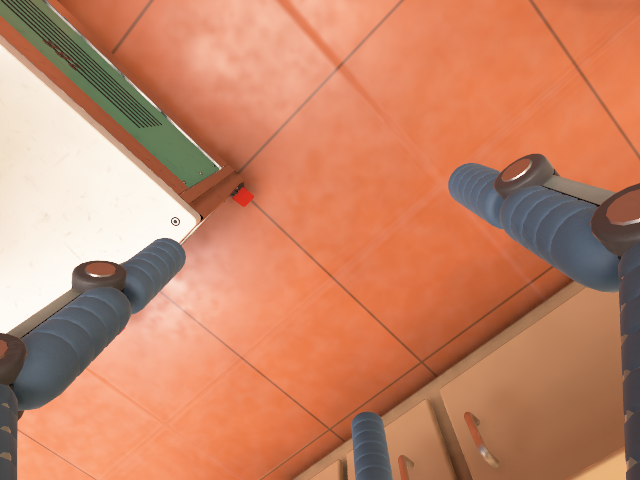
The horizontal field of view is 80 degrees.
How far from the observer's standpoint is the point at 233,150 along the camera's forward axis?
735 millimetres

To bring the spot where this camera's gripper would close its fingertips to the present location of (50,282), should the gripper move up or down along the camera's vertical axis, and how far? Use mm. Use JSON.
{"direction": "down", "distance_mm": 30}

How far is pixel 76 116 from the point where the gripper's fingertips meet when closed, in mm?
399

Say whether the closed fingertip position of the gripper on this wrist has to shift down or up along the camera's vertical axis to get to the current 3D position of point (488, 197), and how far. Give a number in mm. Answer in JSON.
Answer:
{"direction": "up", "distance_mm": 37}

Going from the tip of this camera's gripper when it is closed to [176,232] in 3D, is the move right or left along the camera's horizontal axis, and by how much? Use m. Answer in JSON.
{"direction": "left", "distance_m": 0.178}

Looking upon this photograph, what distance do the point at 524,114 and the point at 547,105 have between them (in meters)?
0.042

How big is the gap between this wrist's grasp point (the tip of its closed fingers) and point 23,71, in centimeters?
44.2

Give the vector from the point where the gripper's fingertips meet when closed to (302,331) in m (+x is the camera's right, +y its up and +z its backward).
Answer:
(-0.046, -0.186, -0.707)

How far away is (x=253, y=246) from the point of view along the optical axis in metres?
0.803

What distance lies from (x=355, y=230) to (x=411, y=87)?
0.291m

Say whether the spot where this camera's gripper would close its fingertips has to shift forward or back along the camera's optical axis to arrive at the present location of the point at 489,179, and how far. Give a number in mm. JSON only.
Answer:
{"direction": "back", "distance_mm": 48}

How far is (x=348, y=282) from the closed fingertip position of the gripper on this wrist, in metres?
0.667

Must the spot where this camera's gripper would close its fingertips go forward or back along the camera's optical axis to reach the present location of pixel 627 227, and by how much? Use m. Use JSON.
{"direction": "back", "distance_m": 0.101}

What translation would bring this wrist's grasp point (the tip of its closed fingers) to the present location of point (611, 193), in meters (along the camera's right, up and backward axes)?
(0.055, 0.034, 0.087)

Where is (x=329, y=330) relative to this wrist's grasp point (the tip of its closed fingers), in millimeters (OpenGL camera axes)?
(16, -183, -704)

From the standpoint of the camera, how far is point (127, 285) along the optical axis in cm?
12.2

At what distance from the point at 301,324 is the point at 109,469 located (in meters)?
0.708

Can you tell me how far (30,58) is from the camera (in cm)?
41.5

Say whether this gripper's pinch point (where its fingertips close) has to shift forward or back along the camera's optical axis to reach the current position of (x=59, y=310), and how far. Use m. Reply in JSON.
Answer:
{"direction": "back", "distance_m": 0.062}

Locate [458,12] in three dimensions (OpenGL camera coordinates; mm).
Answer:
(237, 390, -648)
